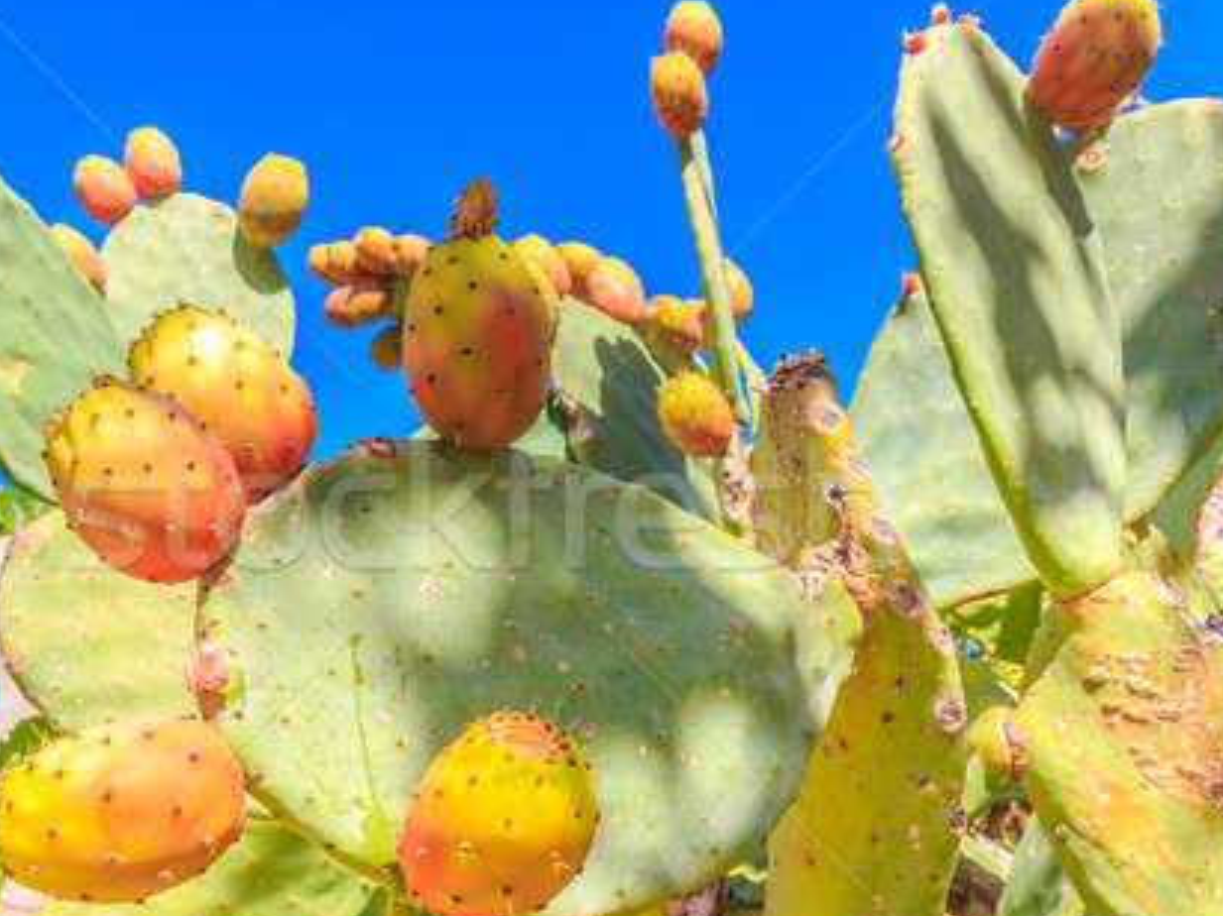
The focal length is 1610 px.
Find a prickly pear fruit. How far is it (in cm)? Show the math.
Location: (477, 331)
Edge pixels: (474, 182), (480, 447)
Span in the image = √((480 − 474)² + (447 − 182)²) = 265 px
True span ≈ 10.2 cm
Distance from the camera = focal length × true span / span in the image = 1610 × 10.2 / 265 = 62.0 cm
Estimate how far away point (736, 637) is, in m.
0.609
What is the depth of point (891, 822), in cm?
62.3
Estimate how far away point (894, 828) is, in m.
0.622
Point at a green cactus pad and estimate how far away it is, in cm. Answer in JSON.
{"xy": [867, 744], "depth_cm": 63.1}
